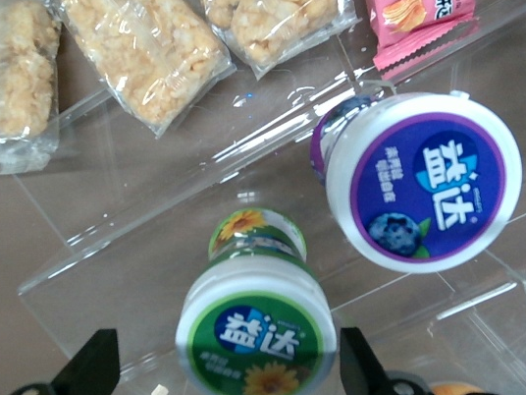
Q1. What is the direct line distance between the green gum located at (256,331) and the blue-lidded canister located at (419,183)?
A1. Somewhere around 69 mm.

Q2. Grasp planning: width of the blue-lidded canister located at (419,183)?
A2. It measures about 56 mm.

